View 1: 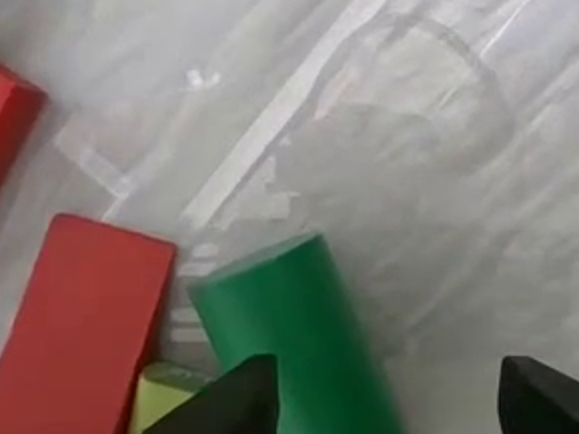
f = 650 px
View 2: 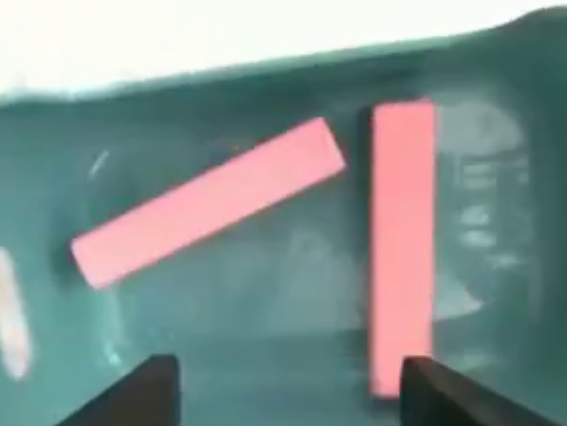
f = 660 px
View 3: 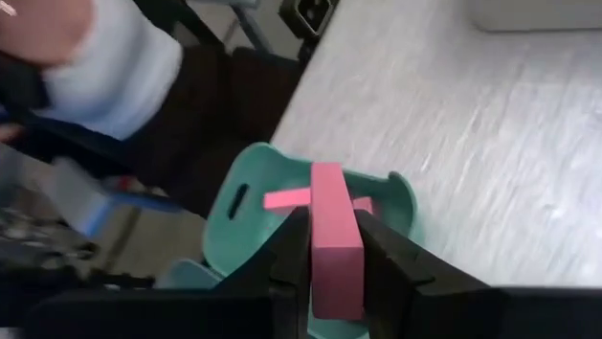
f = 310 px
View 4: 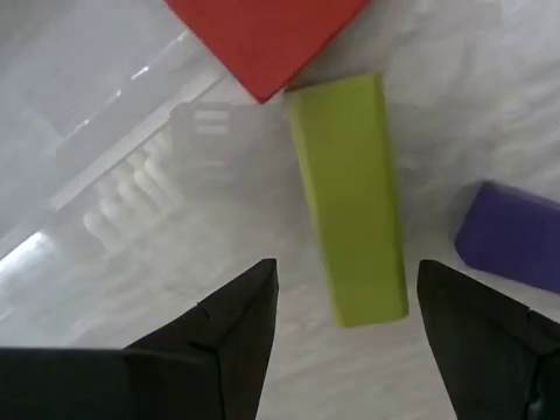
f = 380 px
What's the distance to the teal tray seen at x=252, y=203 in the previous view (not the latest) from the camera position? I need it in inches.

That's 11.1 inches.

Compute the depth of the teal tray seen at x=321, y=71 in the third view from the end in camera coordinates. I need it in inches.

The camera is 6.4 inches from the teal tray seen at x=321, y=71 in the third view from the end.

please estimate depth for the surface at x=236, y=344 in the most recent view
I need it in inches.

The depth is 2.7 inches.

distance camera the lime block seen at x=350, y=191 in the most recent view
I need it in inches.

The lime block seen at x=350, y=191 in the most recent view sits about 4.2 inches away.

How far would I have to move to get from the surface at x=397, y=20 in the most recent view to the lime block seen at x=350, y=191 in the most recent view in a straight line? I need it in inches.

That's roughly 1.9 inches.

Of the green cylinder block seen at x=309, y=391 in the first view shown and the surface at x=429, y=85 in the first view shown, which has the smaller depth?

The green cylinder block seen at x=309, y=391 in the first view shown is nearer the lens.

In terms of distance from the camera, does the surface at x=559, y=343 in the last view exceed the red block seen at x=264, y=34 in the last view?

No

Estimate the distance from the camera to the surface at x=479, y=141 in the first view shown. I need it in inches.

5.8 inches or so.

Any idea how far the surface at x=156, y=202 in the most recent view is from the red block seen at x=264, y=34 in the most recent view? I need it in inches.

About 2.6 inches apart.

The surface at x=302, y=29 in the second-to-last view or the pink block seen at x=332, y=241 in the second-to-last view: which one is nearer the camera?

The pink block seen at x=332, y=241 in the second-to-last view sits closer.

